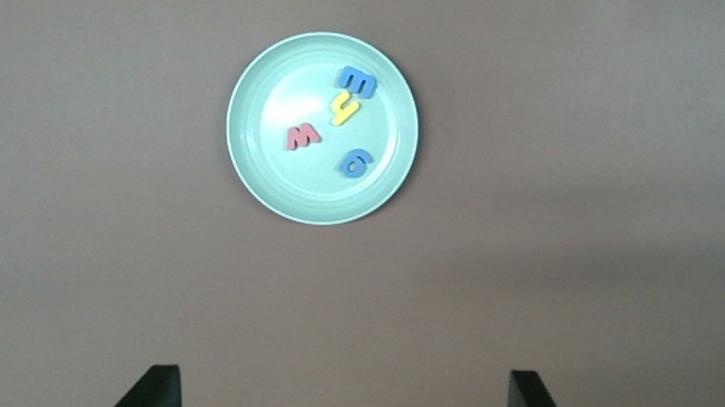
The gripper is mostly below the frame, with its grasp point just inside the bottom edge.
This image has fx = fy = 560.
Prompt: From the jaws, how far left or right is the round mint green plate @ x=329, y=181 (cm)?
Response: Left: 4.6 centimetres.

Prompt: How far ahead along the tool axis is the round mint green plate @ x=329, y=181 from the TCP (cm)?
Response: 44.3 centimetres.

